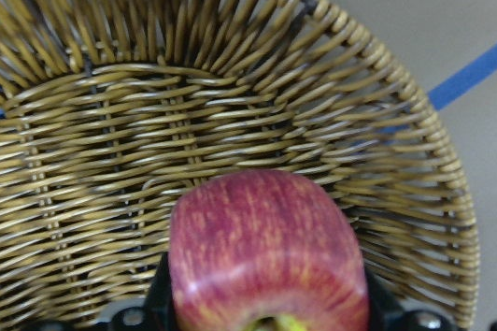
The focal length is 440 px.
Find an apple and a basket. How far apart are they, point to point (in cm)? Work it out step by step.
Apple: at (268, 272), depth ~ 11.0 cm
Basket: at (98, 78), depth ~ 17.0 cm
Gap in the image plane ~ 8.3 cm
Depth gap = 17.0 - 11.0 = 6.0 cm
Distance = sqrt(gap in the image plane**2 + depth gap**2) = sqrt(8.3**2 + 6.0**2) = 10.2 cm
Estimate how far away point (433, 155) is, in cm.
15.3
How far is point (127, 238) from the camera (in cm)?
19.1
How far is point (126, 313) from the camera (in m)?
0.107
